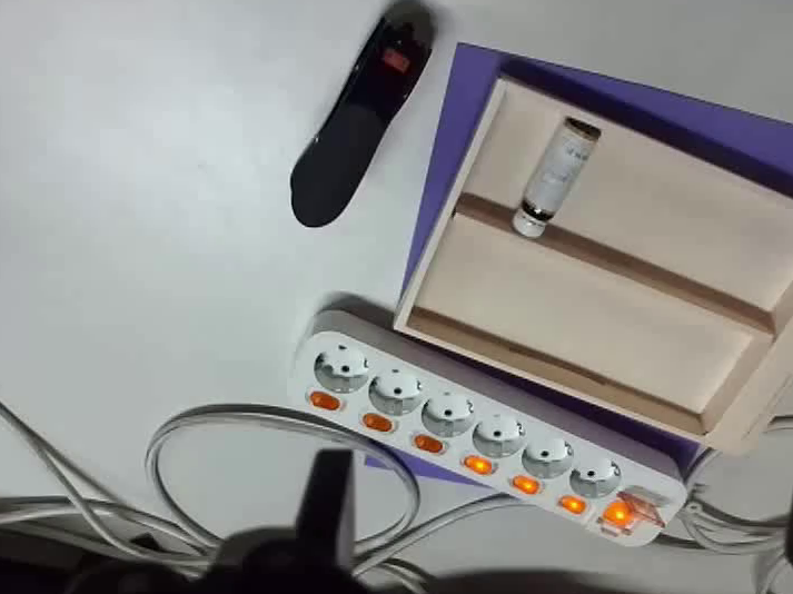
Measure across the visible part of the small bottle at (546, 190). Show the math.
Actual size ≈ 7.9 cm
Opposite edges: (522, 235), (583, 123)
Size in pixels = √((583 − 522)² + (235 − 123)²) = 128 px
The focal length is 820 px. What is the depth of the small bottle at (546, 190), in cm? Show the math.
Depth = focal length × actual size / size in pixels = 820 × 7.9 / 128 = 50.6 cm
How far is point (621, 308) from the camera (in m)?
0.59
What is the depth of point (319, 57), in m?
0.49
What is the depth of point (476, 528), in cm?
69.7
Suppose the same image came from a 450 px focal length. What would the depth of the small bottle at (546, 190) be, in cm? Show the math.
Depth = focal length × actual size / size in pixels = 450 × 7.9 / 128 = 27.8 cm
